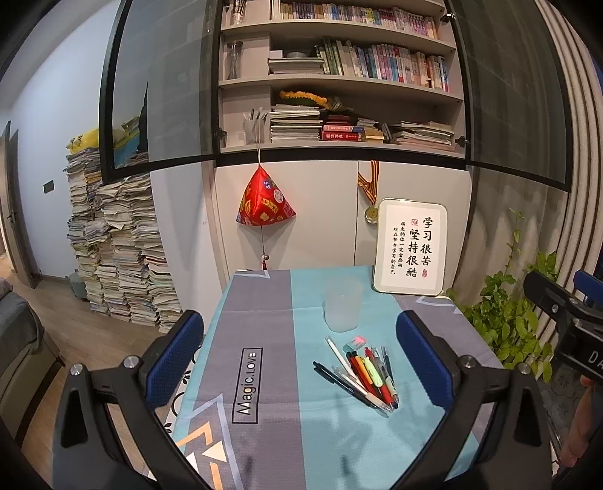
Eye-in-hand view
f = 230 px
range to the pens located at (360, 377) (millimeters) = 328
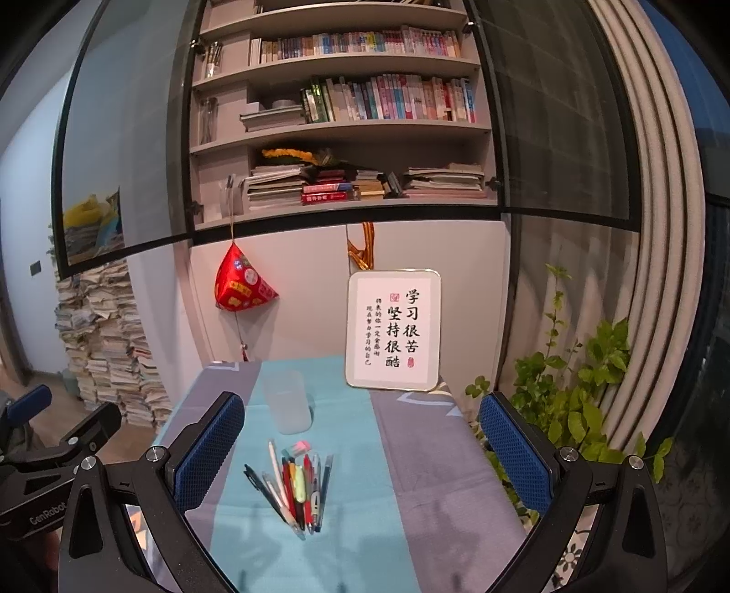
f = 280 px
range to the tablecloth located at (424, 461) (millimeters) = 372
